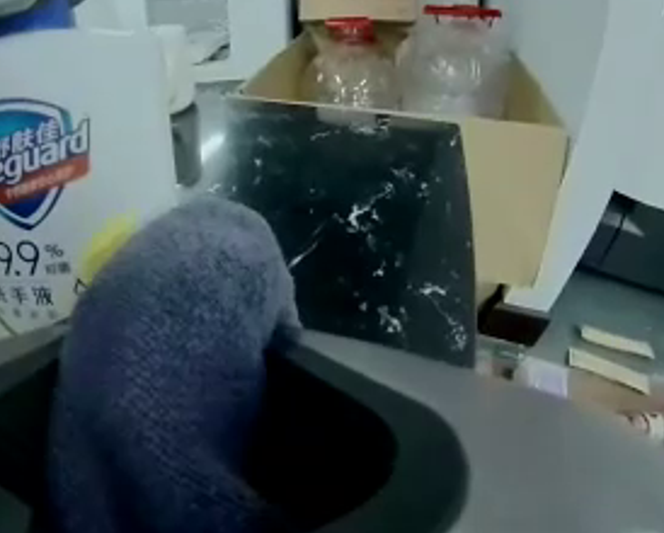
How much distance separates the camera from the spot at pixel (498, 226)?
about 628 mm
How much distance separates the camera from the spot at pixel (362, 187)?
about 286 mm
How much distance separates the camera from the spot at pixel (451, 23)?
about 778 mm
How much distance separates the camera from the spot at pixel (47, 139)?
about 73 mm
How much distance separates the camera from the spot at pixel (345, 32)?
about 814 mm
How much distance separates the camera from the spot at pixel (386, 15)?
about 807 mm
